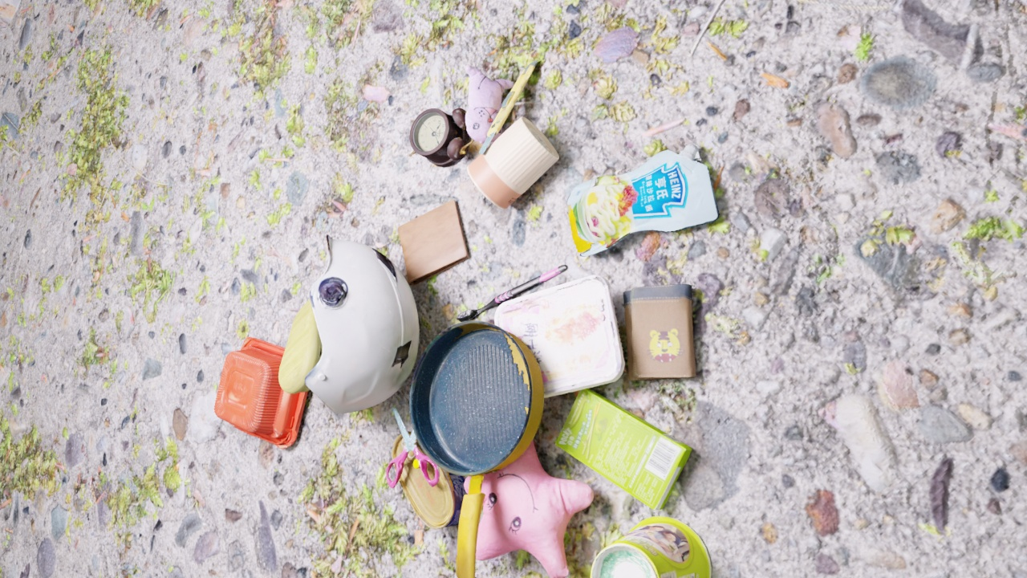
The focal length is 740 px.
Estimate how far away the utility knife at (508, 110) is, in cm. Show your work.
Edges: (534, 61), (479, 153)
Actual size across the view ≈ 15.4 cm
Size in the image = √((534 - 479)² + (153 - 61)²) = 107 px
Depth = focal length × actual size / size in the image = 740 × 15.4 / 107 = 106.5 cm
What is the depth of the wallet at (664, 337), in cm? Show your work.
Edges: (661, 285), (661, 379)
Actual size across the view ≈ 11.5 cm
Size in the image = 379 - 285 = 94 px
Depth = focal length × actual size / size in the image = 740 × 11.5 / 94 = 90.5 cm
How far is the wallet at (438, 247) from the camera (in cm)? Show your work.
Edges: (455, 201), (411, 284)
Actual size across the view ≈ 14.5 cm
Size in the image = √((455 - 411)² + (284 - 201)²) = 94 px
Depth = focal length × actual size / size in the image = 740 × 14.5 / 94 = 114.1 cm
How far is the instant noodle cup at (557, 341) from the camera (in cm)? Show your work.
Edges: (494, 323), (610, 291)
Actual size across the view ≈ 15.7 cm
Size in the image = √((610 - 494)² + (323 - 291)²) = 120 px
Depth = focal length × actual size / size in the image = 740 × 15.7 / 120 = 96.8 cm
